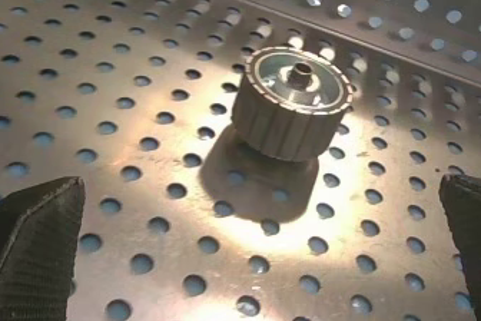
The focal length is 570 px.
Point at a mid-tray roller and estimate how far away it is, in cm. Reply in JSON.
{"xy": [289, 101], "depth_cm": 17.6}
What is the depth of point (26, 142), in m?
0.18
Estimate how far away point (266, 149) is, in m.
0.18
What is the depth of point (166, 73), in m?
0.22
